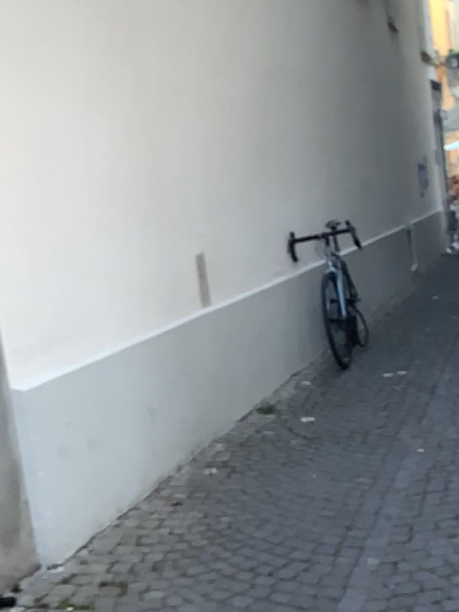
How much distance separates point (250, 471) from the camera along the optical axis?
14.0 feet

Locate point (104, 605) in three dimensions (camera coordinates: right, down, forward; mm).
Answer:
(-395, 943, 2961)

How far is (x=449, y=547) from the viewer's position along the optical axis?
314 centimetres

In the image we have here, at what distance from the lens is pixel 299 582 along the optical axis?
303 centimetres

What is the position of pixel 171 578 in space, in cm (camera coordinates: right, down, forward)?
(-20, 91, 314)

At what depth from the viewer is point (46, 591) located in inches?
122

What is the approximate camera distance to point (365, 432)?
15.7 feet

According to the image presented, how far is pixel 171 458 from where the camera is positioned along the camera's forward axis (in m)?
4.43

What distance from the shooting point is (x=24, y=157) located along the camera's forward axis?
347 cm

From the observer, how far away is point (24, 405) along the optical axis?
3.30 metres

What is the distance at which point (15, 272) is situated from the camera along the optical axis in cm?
336
